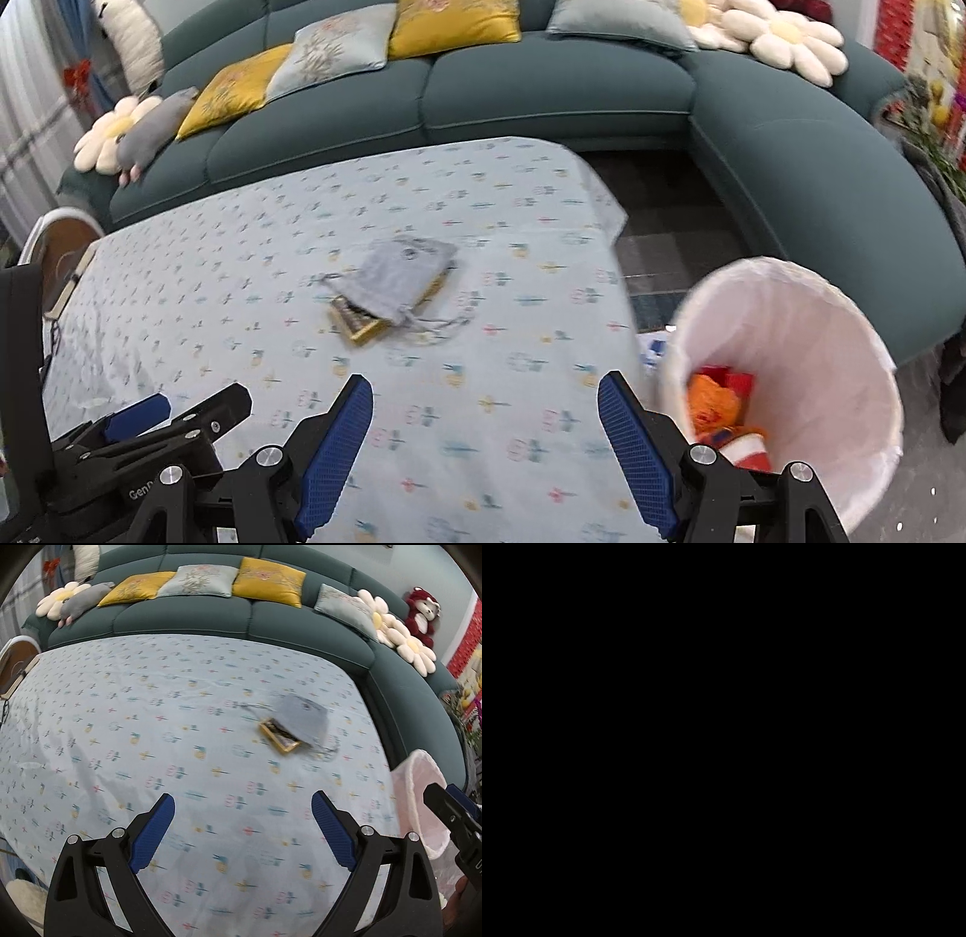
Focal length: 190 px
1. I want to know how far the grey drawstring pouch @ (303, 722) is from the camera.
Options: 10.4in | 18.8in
10.4in
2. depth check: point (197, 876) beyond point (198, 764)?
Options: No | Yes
No
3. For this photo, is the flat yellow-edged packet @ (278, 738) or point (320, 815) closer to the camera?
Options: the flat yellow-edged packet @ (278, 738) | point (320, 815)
point (320, 815)
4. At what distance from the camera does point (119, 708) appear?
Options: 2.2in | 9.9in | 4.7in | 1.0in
9.9in
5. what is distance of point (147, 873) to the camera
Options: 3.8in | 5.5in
5.5in
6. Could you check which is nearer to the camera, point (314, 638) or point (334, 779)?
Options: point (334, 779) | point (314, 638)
point (334, 779)
